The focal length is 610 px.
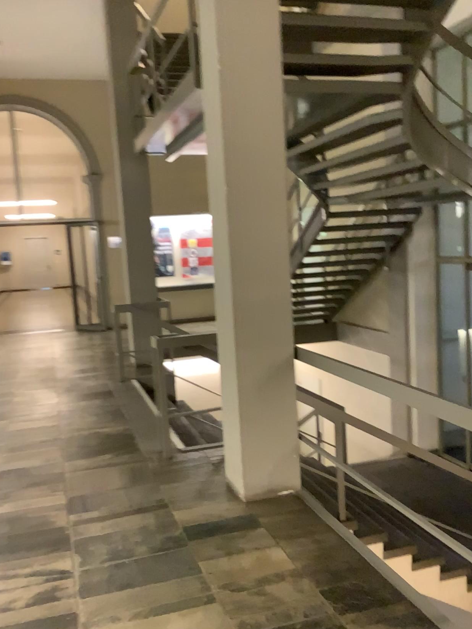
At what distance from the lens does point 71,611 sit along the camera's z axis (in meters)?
2.60

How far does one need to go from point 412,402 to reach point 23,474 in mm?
2941

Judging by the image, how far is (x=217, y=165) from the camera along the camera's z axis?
3448mm

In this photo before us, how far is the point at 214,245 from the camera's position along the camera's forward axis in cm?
350

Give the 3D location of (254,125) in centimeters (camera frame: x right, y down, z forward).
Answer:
(11, -107, 348)

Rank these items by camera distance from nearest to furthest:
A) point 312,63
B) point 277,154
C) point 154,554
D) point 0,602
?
point 0,602
point 154,554
point 277,154
point 312,63

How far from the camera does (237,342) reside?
365cm

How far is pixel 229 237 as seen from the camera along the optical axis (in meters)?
3.58

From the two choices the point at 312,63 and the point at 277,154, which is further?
the point at 312,63

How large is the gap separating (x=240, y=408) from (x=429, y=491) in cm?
127

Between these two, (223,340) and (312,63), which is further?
(312,63)

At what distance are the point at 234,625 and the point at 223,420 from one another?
4.64 feet

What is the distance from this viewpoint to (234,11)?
3.36 meters

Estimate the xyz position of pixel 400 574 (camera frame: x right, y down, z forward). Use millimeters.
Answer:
(717, 1132, 2675)

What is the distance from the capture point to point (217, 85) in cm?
339

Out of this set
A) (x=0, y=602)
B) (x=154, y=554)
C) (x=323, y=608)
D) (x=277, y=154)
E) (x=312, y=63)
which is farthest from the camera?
(x=312, y=63)

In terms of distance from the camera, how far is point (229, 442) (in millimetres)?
3704

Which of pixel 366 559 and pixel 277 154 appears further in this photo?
pixel 277 154

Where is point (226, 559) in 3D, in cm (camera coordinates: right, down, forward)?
(-5, 120, 299)

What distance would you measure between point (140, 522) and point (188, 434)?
51.3 inches

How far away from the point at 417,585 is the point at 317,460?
1.15m

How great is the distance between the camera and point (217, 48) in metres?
3.36

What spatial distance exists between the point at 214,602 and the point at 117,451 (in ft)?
7.19
